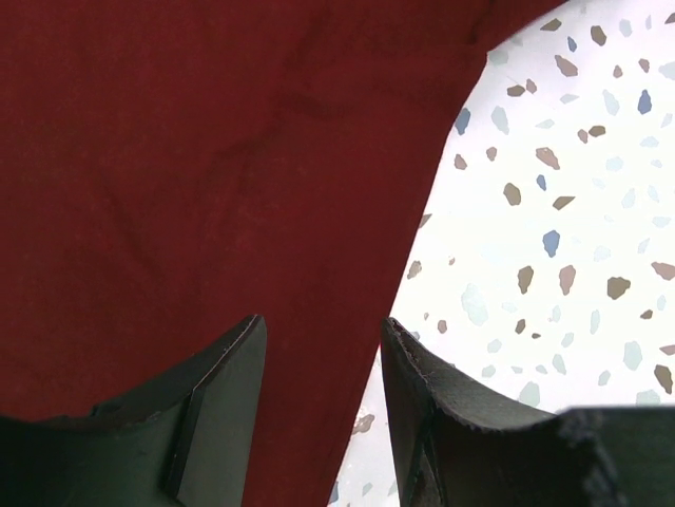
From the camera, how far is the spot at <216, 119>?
Estimated at 0.255 m.
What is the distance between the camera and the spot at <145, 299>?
0.237 m from the camera.
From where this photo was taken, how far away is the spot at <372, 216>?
About 0.261 m from the camera.
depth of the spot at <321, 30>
That's 0.271 m.
